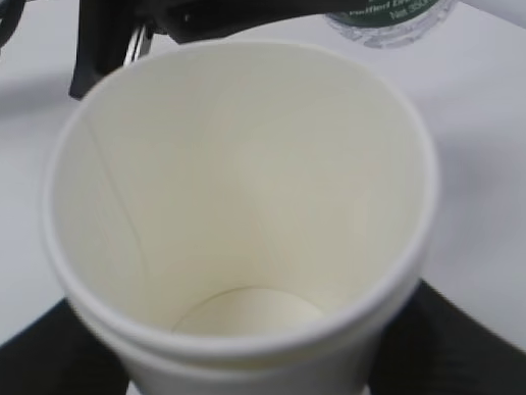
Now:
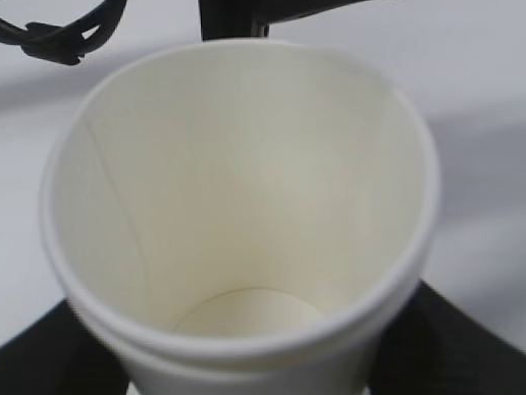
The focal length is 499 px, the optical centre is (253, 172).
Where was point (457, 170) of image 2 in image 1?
hidden
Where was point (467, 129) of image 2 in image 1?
hidden
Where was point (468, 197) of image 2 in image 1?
hidden
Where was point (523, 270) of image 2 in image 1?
[426, 258]
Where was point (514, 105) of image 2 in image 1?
[422, 113]
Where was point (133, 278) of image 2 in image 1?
moved
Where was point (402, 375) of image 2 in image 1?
on the gripper
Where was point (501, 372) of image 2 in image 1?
on the gripper
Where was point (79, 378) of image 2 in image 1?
on the gripper
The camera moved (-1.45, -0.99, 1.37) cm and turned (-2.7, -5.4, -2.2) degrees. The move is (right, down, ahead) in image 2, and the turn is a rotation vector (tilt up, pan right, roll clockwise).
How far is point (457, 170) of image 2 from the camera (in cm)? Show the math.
Match in image 1: hidden, so can't triangulate
Depth by eye: about 28.5 cm
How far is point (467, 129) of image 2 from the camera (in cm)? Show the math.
Match in image 1: hidden, so can't triangulate
Depth by eye: about 31.5 cm
